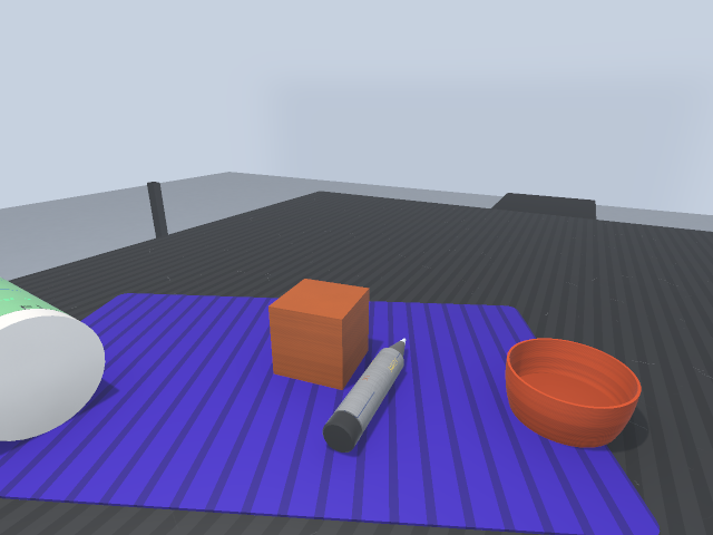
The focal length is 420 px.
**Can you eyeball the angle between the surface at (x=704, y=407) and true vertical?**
About 90 deg

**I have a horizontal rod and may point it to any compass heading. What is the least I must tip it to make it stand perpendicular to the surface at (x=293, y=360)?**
About 0 deg

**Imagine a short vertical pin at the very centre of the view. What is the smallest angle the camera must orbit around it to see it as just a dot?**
About 70 deg

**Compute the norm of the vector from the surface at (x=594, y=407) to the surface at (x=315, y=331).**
About 0.157 meters

